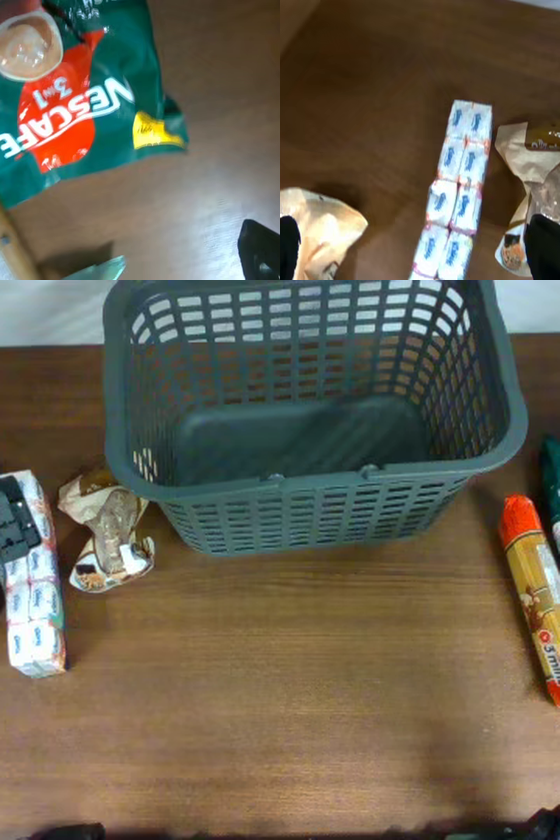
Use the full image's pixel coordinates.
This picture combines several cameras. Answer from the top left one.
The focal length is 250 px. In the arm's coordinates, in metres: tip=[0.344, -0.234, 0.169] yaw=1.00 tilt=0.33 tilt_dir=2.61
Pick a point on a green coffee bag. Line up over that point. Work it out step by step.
Green coffee bag: at (46, 93)
Spot straight below the gripper: (117, 160)
Offset right in the image: about -0.056 m
Offset up in the image: about 0.061 m
Image right, in the arm's axes = (cos(yaw), sin(yaw)) = (cos(1.00), sin(1.00)) = (0.540, 0.841)
Image up, in the arm's axes = (-sin(yaw), cos(yaw)) = (-0.841, 0.540)
Move = offset right * image right + offset up * image up = -0.056 * (0.540, 0.841) + 0.061 * (-0.841, 0.540) = (-0.082, -0.014) m
New position = tip + move = (0.344, -0.234) + (-0.082, -0.014) = (0.262, -0.248) m
Length of the move = sqrt((-0.082)^2 + (-0.014)^2) = 0.083 m
Already lined up (within 0.02 m)? 0.083 >= 0.02, so no
